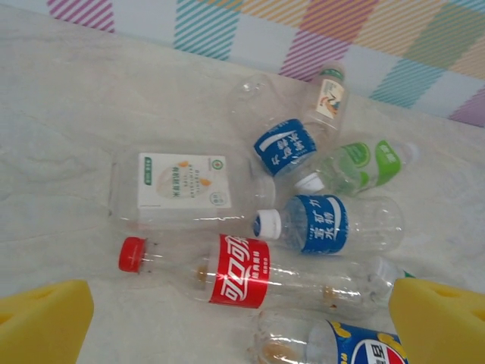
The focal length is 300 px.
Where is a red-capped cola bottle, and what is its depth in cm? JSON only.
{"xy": [239, 280], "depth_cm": 24.5}
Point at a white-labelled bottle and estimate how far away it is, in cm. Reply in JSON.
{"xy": [186, 182], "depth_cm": 28.8}
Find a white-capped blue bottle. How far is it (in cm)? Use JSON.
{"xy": [326, 225], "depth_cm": 29.0}
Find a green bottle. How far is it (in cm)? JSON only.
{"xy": [364, 161], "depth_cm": 35.5}
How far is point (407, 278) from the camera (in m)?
0.09
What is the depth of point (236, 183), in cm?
30.1
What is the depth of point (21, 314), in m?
0.07
